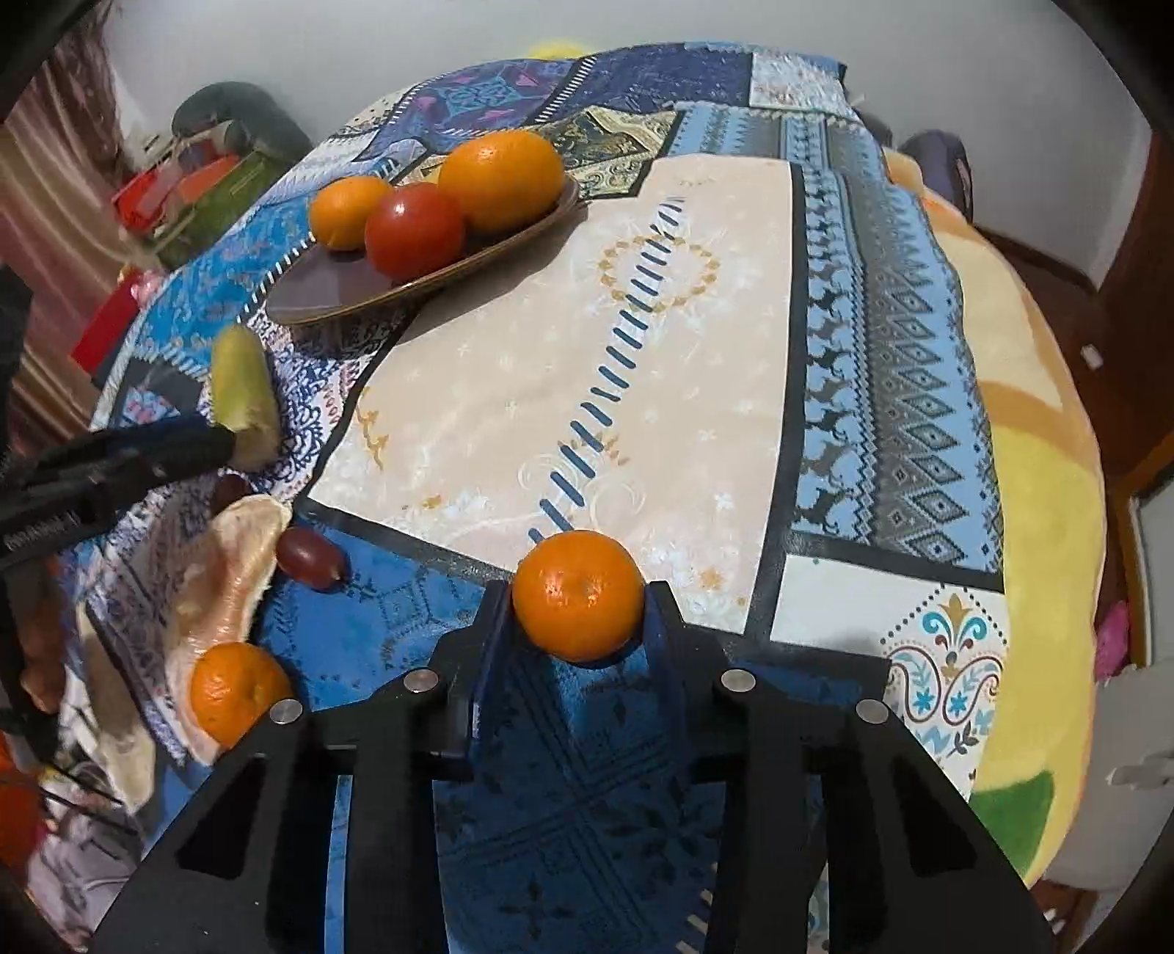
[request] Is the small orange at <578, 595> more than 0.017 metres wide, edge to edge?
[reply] Yep.
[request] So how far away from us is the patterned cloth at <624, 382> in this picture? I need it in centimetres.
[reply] 15.8 centimetres or so.
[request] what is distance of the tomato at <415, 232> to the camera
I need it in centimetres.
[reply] I'd estimate 16.6 centimetres.
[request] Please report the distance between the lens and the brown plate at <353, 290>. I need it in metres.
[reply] Around 0.220 metres.
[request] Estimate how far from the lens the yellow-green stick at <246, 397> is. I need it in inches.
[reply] The depth is 6.4 inches.
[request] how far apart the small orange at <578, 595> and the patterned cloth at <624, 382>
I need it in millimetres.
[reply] Around 84 millimetres, point to point.
